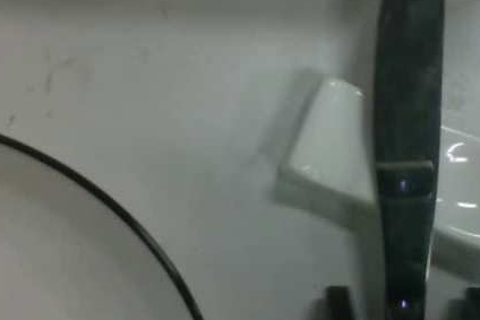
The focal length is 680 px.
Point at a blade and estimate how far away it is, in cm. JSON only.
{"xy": [409, 58], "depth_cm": 18.1}
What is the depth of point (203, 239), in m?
0.202
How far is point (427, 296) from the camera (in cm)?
20.0
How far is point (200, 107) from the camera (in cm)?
20.7
